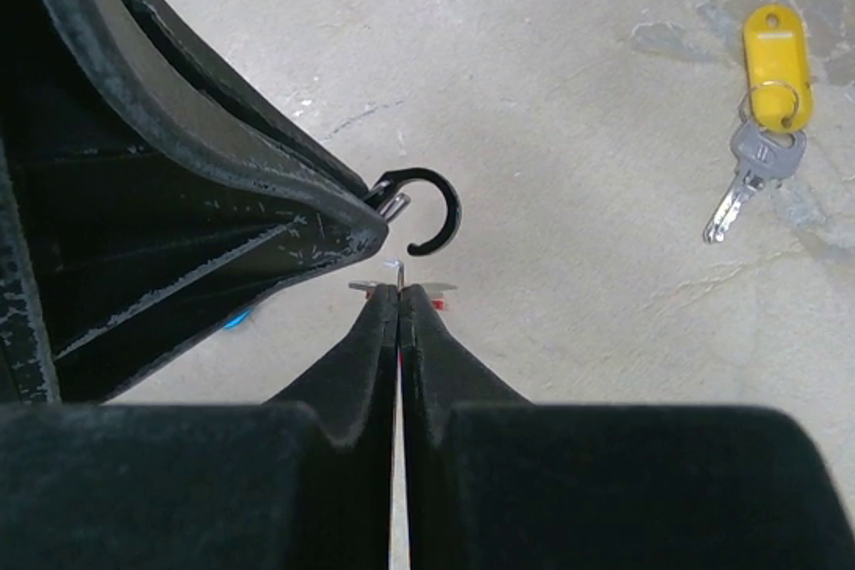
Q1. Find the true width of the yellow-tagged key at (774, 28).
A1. 21 mm.

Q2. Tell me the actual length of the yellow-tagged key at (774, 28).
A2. 49 mm.

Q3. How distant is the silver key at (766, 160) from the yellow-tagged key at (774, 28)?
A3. 49 mm.

